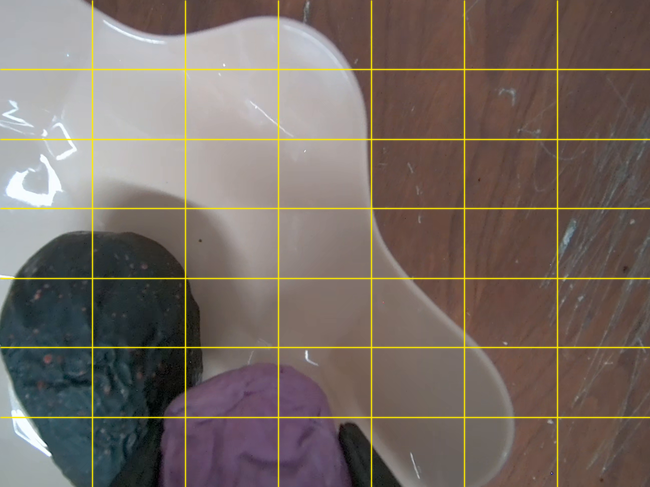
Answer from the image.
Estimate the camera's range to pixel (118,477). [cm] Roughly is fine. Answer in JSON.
{"value_cm": 6}
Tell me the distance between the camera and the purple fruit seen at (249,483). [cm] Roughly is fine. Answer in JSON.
{"value_cm": 7}
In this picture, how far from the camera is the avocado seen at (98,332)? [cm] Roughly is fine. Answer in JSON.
{"value_cm": 8}
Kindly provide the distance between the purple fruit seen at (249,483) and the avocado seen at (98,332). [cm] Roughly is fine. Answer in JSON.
{"value_cm": 5}
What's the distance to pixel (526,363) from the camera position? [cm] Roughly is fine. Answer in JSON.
{"value_cm": 18}
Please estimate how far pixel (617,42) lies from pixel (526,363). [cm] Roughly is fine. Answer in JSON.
{"value_cm": 14}
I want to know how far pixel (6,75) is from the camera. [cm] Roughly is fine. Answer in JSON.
{"value_cm": 9}
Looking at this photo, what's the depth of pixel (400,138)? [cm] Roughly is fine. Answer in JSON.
{"value_cm": 16}
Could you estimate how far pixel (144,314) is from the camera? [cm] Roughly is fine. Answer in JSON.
{"value_cm": 9}
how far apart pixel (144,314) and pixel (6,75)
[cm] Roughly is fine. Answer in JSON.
{"value_cm": 9}
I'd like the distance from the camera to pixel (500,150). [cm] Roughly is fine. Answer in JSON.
{"value_cm": 17}
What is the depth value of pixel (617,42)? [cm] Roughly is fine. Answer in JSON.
{"value_cm": 19}
